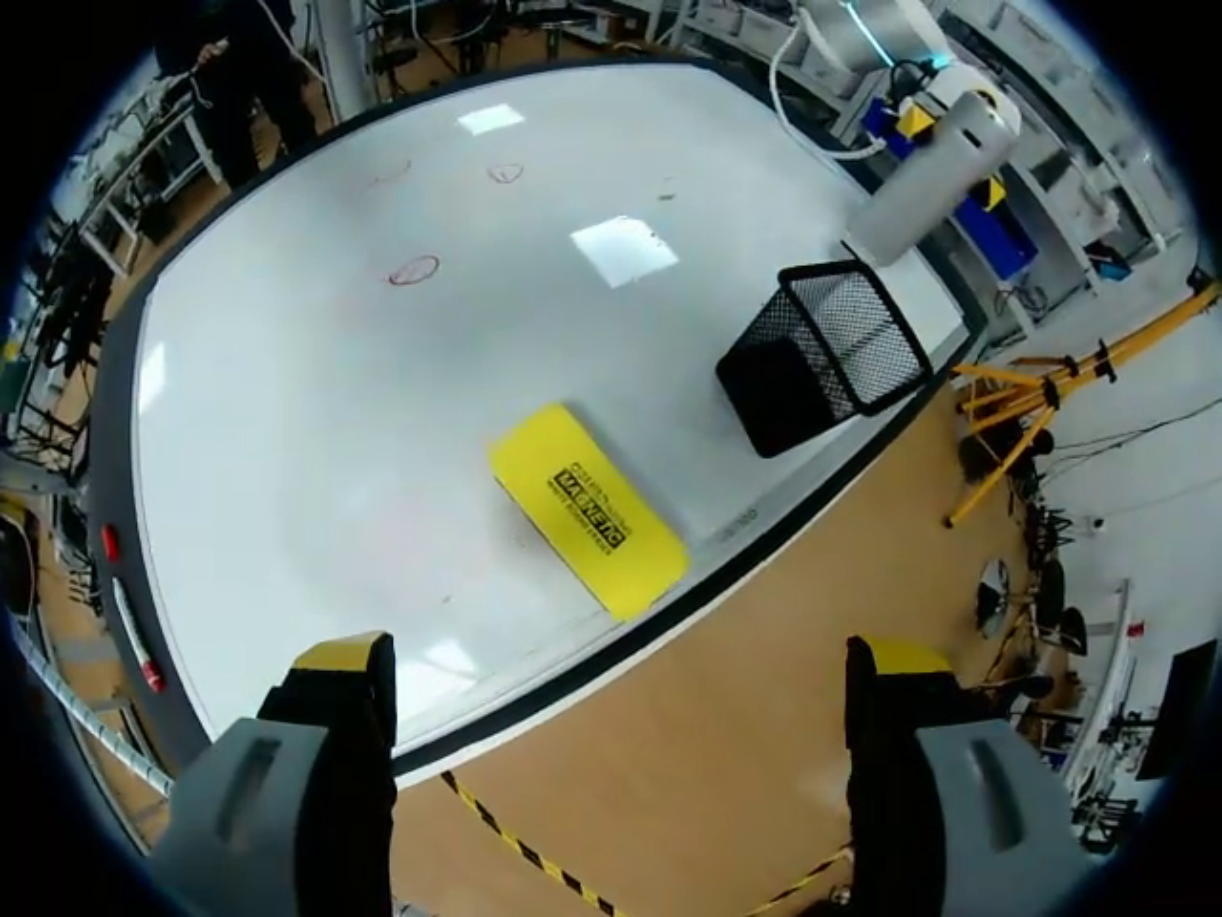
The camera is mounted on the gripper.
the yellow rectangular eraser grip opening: 49 mm
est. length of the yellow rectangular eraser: 110 mm
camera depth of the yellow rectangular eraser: 198 mm
